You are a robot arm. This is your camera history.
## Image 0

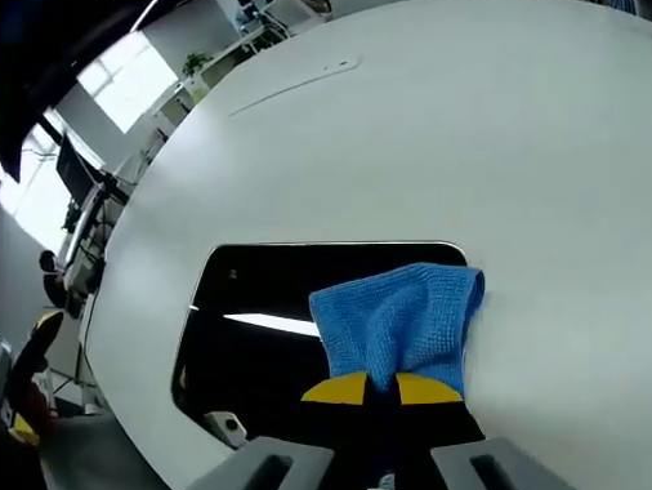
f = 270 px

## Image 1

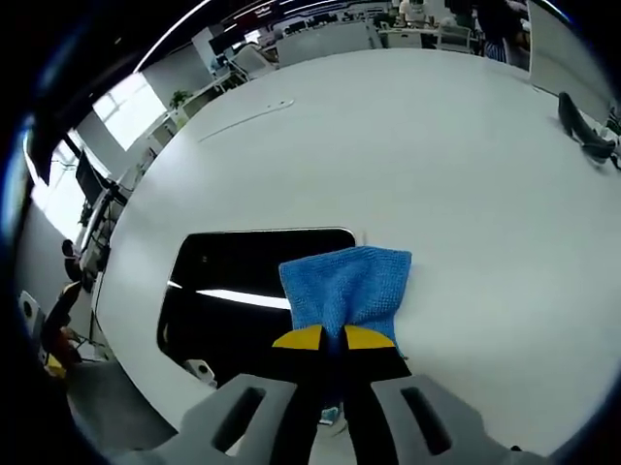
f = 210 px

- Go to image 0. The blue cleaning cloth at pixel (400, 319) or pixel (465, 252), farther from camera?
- pixel (465, 252)
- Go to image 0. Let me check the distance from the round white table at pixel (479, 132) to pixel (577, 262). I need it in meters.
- approximately 0.130 m
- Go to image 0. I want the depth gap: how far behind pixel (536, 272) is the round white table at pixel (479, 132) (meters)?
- approximately 0.065 m
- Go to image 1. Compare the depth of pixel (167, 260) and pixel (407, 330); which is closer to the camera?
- pixel (407, 330)
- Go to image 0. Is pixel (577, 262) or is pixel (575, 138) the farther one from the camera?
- pixel (575, 138)
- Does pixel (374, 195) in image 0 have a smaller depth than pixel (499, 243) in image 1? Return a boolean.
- false
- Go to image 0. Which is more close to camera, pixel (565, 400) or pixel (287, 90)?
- pixel (565, 400)
